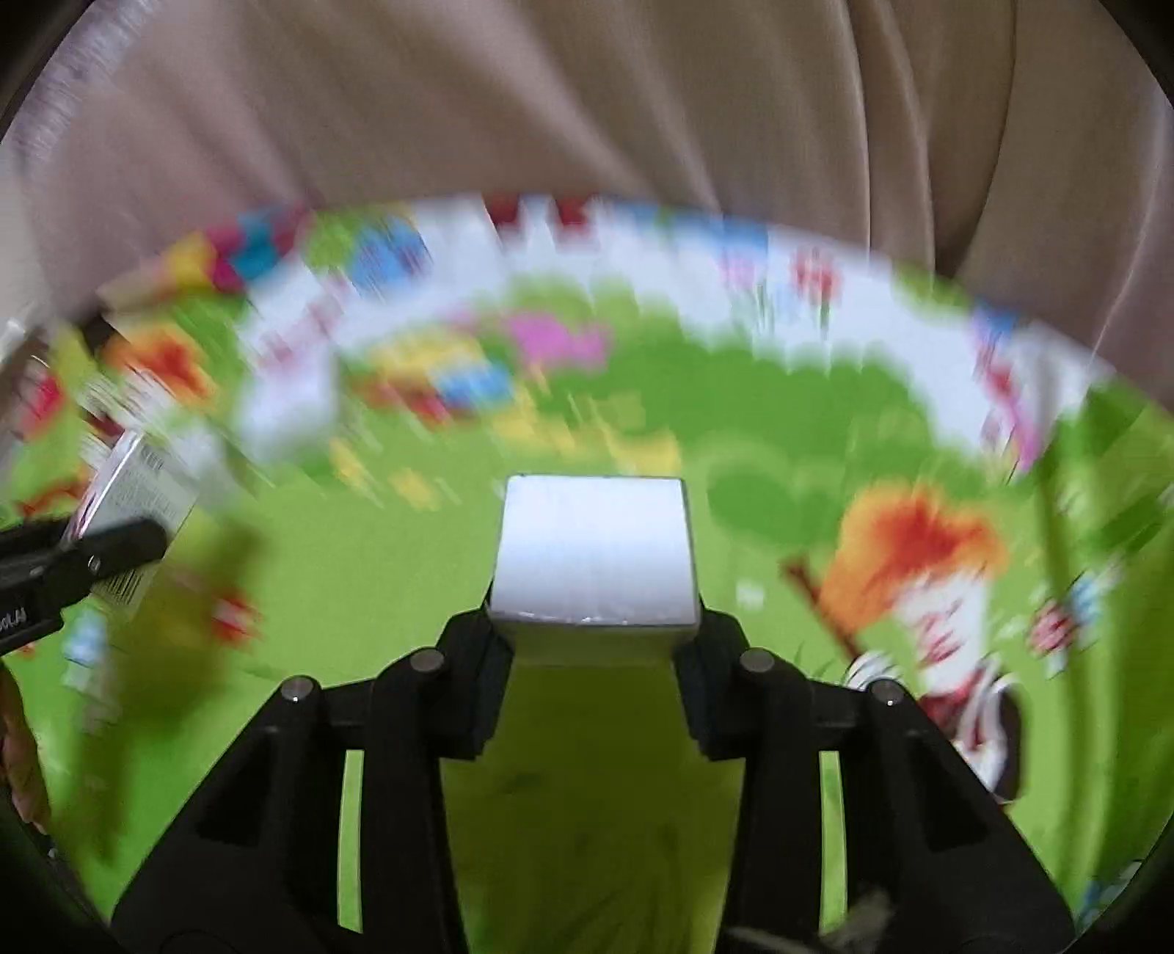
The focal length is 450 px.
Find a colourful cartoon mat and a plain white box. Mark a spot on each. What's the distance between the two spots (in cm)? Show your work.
Colourful cartoon mat: at (808, 411), depth ≈ 24.3 cm
Plain white box: at (595, 551), depth ≈ 8.0 cm
Difference across the image ≈ 13.4 cm
Depth difference = 24.3 - 8.0 = 16.3 cm
Straight-line distance = √(difference across the image² + depth difference²) = √(13.4² + 16.3²) = 21.1 cm
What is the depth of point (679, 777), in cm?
12.3
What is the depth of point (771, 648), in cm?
15.4
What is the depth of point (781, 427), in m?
0.238
